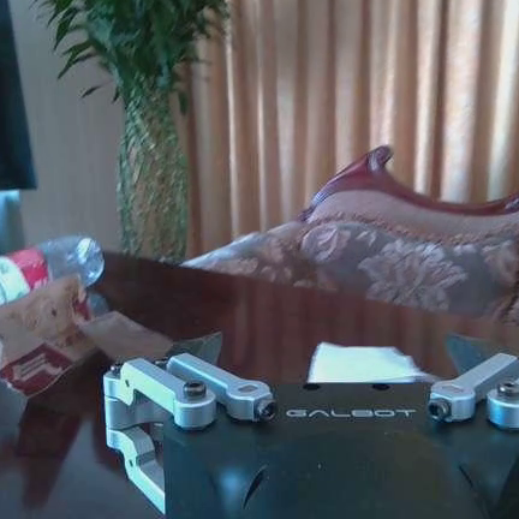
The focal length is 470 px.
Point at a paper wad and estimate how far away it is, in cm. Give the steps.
Position in the image: (33, 335)
Opposite edges: (5, 305), (41, 391)
Size in pixels = √((41 - 5)² + (391 - 305)²) = 93 px
True size ≈ 6.7 cm
Depth = focal length × true size / size in pixels = 470 × 6.7 / 93 = 33.9 cm
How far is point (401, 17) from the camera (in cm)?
207.9
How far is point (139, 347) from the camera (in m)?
0.349
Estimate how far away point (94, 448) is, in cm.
28.5
